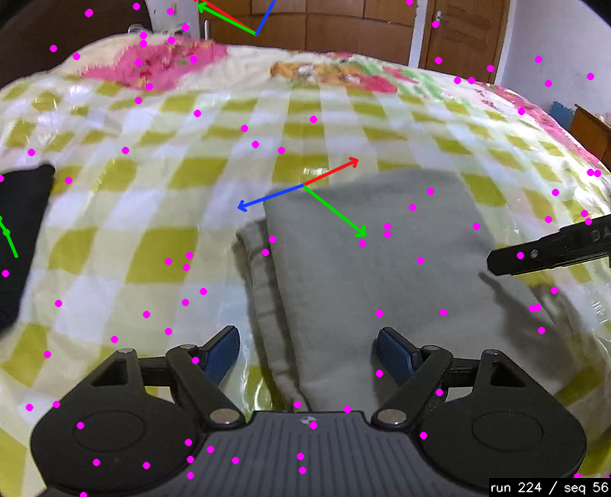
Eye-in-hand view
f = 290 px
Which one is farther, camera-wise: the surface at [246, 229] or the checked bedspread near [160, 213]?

checked bedspread near [160, 213]

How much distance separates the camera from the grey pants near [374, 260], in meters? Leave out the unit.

0.177

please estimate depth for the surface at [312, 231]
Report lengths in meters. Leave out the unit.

0.183

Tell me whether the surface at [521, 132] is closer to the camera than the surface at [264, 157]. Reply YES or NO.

NO

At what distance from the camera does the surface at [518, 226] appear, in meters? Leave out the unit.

0.245

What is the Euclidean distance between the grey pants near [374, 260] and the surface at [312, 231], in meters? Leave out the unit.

0.044

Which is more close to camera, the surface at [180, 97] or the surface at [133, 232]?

surface at [133, 232]

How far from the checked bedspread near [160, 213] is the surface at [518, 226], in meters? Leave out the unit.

0.363

